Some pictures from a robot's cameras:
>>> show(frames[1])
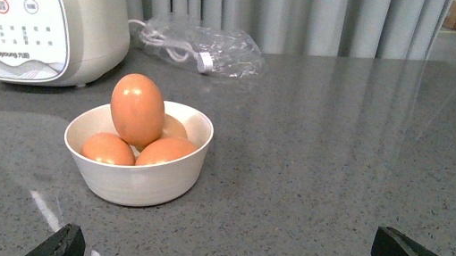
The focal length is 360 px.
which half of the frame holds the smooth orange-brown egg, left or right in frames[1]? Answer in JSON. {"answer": "left"}
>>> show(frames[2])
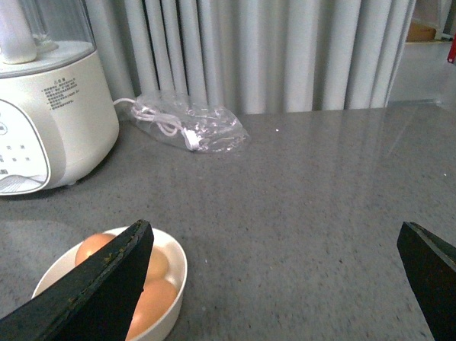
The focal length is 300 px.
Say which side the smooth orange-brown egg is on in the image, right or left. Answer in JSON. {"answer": "left"}
